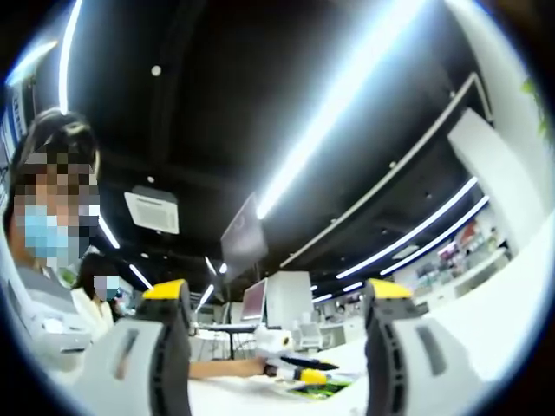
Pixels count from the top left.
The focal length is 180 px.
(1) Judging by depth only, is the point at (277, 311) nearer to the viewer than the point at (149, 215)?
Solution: No.
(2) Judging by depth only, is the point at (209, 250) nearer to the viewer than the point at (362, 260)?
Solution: Yes.
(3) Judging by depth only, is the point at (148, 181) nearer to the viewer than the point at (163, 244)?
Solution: Yes.
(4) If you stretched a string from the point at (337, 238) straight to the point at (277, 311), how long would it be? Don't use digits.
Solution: Two hundred thirty centimetres.
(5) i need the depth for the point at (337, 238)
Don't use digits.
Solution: Three hundred fifty-eight centimetres.
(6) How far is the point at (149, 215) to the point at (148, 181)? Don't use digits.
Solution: Fifty-seven centimetres.
